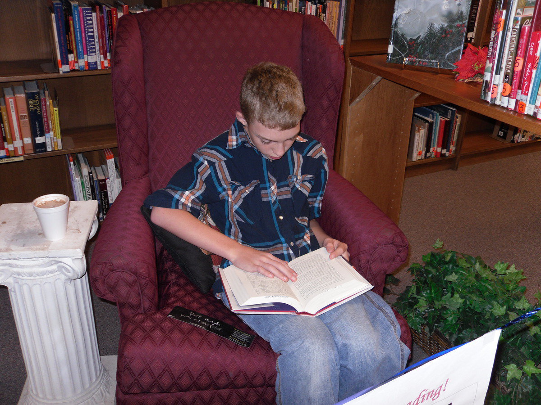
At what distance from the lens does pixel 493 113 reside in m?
1.23

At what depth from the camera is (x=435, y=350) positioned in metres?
1.59

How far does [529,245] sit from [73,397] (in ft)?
7.09

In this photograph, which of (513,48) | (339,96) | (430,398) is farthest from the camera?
(339,96)

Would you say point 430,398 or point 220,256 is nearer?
point 430,398

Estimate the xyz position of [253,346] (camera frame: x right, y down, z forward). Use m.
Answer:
(-0.04, 0.35, 1.16)

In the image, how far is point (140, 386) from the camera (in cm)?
112

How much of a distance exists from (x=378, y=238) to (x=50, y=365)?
0.97m

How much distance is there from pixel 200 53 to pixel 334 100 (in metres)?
0.49

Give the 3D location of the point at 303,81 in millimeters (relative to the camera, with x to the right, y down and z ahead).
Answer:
(122, -445, 1744)

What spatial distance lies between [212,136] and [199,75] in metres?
0.21

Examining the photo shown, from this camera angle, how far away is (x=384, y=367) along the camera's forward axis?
3.78ft

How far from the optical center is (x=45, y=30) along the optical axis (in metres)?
2.13

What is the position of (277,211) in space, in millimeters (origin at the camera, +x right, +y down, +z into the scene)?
(19, 27, 1376)

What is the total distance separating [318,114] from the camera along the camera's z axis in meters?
1.69

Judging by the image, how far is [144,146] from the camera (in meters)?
1.58

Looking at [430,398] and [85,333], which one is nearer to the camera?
[430,398]

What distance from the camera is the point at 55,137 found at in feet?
6.89

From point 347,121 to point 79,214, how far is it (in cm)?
127

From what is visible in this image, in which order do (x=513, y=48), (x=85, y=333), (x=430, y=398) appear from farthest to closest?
(x=85, y=333), (x=513, y=48), (x=430, y=398)

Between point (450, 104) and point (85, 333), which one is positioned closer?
point (85, 333)

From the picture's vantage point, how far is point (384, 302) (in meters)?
1.24

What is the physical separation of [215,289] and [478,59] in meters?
1.08
